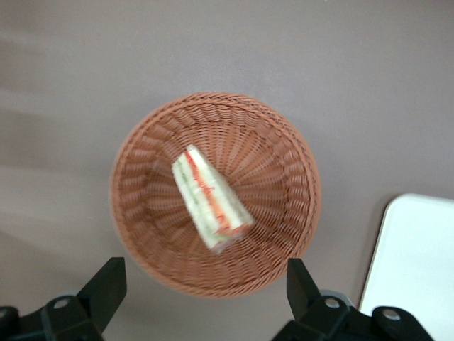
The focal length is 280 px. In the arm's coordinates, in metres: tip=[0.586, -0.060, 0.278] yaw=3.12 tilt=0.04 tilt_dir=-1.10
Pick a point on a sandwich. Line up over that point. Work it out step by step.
Sandwich: pixel (209, 198)
Spot straight below the gripper: (220, 200)
Offset right in the image ≈ -0.014 m
Offset up in the image ≈ 0.001 m
Image right, in the arm's axes = (cos(yaw), sin(yaw)) = (cos(3.12), sin(3.12)) = (-1.000, 0.022)
Image up, in the arm's axes = (-sin(yaw), cos(yaw)) = (-0.022, -1.000)
Move = offset right · image right + offset up · image up = -0.014 · (-1.000, 0.022) + 0.001 · (-0.022, -1.000) = (0.014, -0.001) m
New position = tip + move = (0.586, -0.060) + (0.014, -0.001) = (0.600, -0.061) m
Distance to move = √(0.014² + (-0.001)²) = 0.014 m
Already lined up (within 0.02 m)? 0.014 < 0.02, so yes
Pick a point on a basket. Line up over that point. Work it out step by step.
Basket: pixel (280, 152)
Spot straight below the gripper: (220, 200)
Offset right in the image ≈ 0.084 m
Offset up in the image ≈ 0.053 m
Image right, in the arm's axes = (cos(yaw), sin(yaw)) = (cos(3.12), sin(3.12)) = (-1.000, 0.022)
Image up, in the arm's axes = (-sin(yaw), cos(yaw)) = (-0.022, -1.000)
Move = offset right · image right + offset up · image up = 0.084 · (-1.000, 0.022) + 0.053 · (-0.022, -1.000) = (-0.085, -0.051) m
New position = tip + move = (0.586, -0.060) + (-0.085, -0.051) = (0.501, -0.111) m
Distance to move = √((-0.085)² + (-0.051)²) = 0.099 m
Already lined up (within 0.02 m)? 0.099 ≥ 0.02, so no
